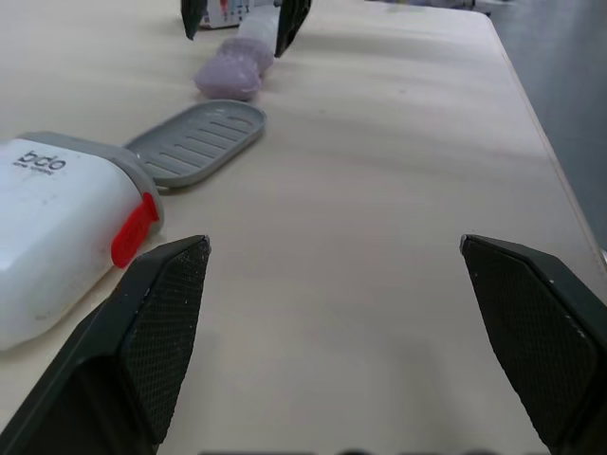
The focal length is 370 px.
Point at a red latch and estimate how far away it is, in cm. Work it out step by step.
Location: (131, 236)
Edges: (113, 263), (154, 202)
Apparent size = sqrt((154 - 113)^2 + (263 - 202)^2) = 73 px
Actual size ≈ 2.8 cm
Depth = focal length * actual size / apparent size = 370 * 2.8 / 73 = 14.2 cm
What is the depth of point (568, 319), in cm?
6.2
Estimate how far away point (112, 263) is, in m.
0.140
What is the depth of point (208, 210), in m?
0.187
